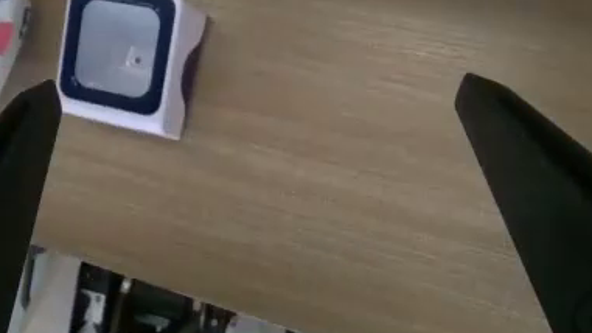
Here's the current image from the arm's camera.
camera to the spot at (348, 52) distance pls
414 millimetres.

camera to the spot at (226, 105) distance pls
421 millimetres.

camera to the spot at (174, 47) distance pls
365 millimetres.

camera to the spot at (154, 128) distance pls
374 millimetres.

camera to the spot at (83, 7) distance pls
359 millimetres.

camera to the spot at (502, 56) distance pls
409 millimetres.

